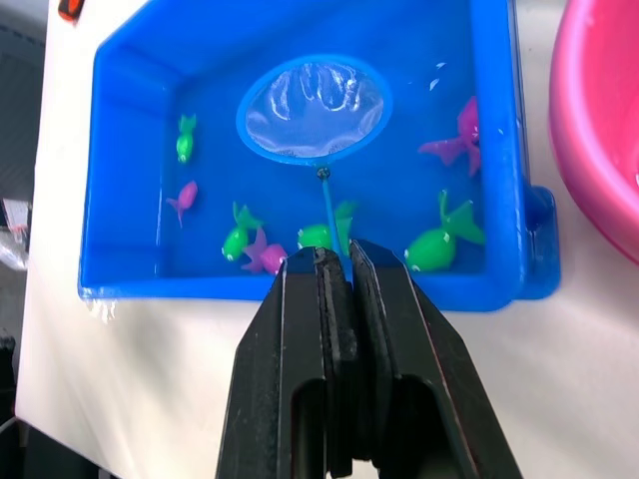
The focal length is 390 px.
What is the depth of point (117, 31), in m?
0.28
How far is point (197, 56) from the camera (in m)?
0.29
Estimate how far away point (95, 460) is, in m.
0.37
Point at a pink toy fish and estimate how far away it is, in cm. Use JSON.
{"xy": [446, 149], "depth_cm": 17.7}
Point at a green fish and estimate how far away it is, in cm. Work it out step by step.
Pixel: (236, 241)
Opposite edges: (236, 258), (248, 211)
Span in pixels = sqrt((248 - 236)^2 + (258 - 211)^2) = 49 px
Actual span ≈ 3.2 cm
Depth = focal length * actual span / span in pixels = 390 * 3.2 / 49 = 25.5 cm
